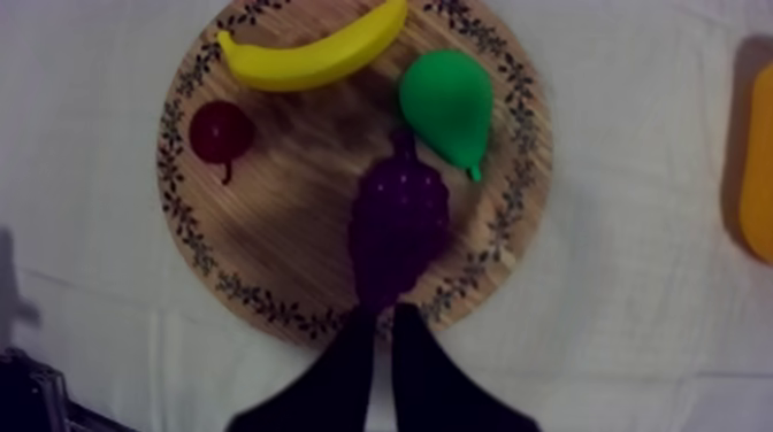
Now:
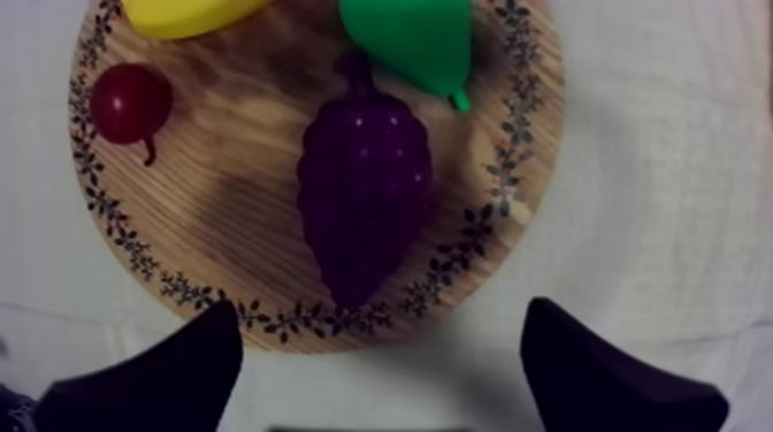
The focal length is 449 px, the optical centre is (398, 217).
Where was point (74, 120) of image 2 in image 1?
[163, 135]
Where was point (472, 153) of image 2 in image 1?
[478, 212]
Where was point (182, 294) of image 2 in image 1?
[233, 291]
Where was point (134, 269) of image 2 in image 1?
[195, 265]
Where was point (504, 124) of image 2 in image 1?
[504, 194]
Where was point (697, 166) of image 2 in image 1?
[652, 239]
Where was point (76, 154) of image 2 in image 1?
[160, 163]
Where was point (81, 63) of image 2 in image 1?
[177, 90]
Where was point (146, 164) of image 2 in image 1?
[222, 183]
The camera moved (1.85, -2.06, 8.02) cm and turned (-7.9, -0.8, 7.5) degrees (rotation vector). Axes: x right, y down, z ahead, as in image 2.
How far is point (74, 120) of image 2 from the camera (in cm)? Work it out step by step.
In image 1: (163, 135)
Lens distortion: too large to triangulate
Depth by eye ≈ 23.1 cm
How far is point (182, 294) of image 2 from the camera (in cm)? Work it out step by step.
In image 1: (233, 291)
Lens distortion: too large to triangulate
Depth by eye ≈ 25.3 cm
